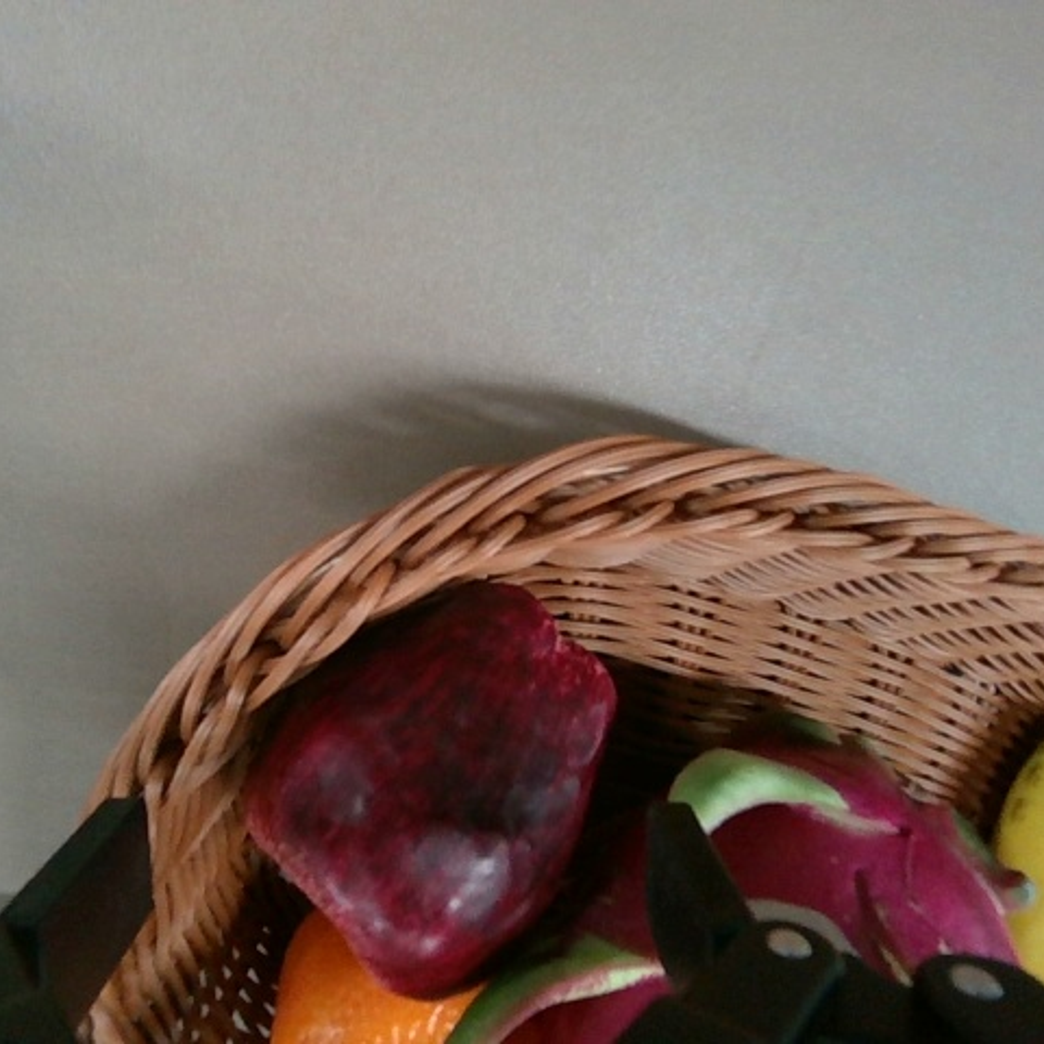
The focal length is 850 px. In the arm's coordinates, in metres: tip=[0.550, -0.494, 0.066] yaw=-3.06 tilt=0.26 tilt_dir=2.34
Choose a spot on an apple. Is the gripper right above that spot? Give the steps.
Apple: at (431, 775)
Going straight down, the gripper lands at: (397, 850)
Gap right in the picture ~ 0.006 m
Gap up in the picture ~ 0.018 m
Picture right, in the arm's axes = (cos(yaw), sin(yaw)) = (cos(-3.06), sin(-3.06)) = (-0.997, -0.082)
Picture up, in the arm's axes = (-sin(yaw), cos(yaw)) = (0.082, -0.997)
Move = gap right * picture right + gap up * picture up = 0.006 * (-0.997, -0.082) + 0.018 * (0.082, -0.997) = (-0.005, -0.018) m
Goal = tip + move = (0.550, -0.494) + (-0.005, -0.018) = (0.545, -0.512) m
Distance to move = sqrt((-0.005)**2 + (-0.018)**2) = 0.019 m
Lined up (within 0.02 m)? 0.019 < 0.02, so yes
